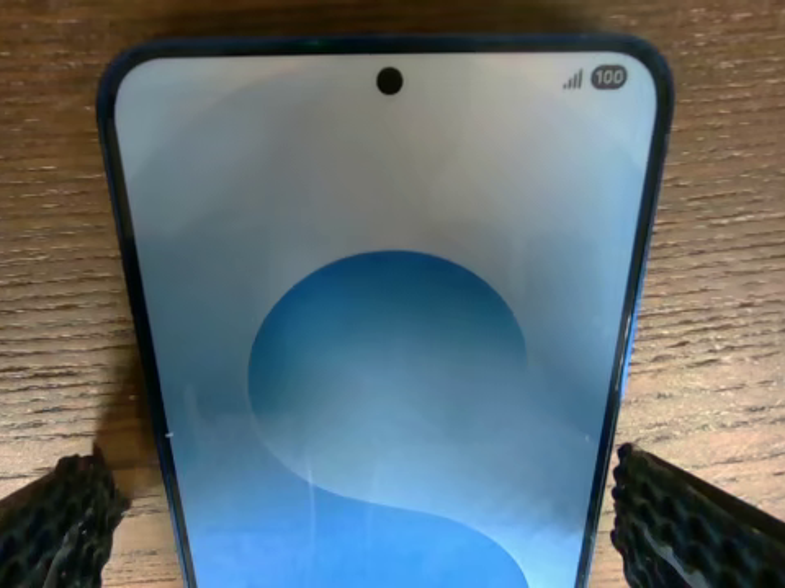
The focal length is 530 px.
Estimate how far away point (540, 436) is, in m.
0.091
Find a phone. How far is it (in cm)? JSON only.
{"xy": [386, 190], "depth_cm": 7.5}
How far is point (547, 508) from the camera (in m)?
0.097
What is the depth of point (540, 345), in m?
0.085
